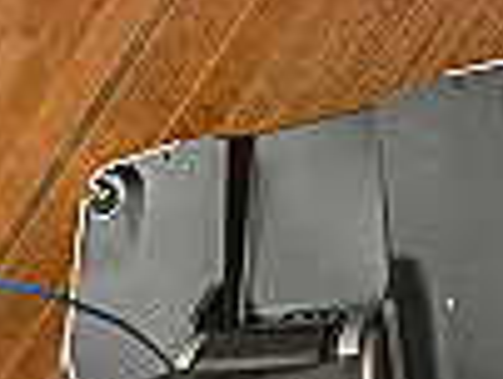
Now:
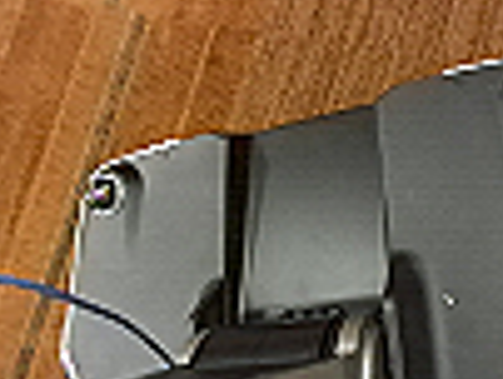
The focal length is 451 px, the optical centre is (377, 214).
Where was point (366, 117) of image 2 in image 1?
on the gripper
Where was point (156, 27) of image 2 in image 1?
out of view
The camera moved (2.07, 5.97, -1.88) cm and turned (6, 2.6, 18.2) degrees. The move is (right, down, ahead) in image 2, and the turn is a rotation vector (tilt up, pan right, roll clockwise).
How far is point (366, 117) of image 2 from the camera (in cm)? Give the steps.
In image 1: it moves with the camera, so can't triangulate
Depth ≈ 50.8 cm
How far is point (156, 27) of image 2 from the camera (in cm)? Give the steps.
In image 1: out of view, so can't triangulate
Depth ≈ 89.4 cm
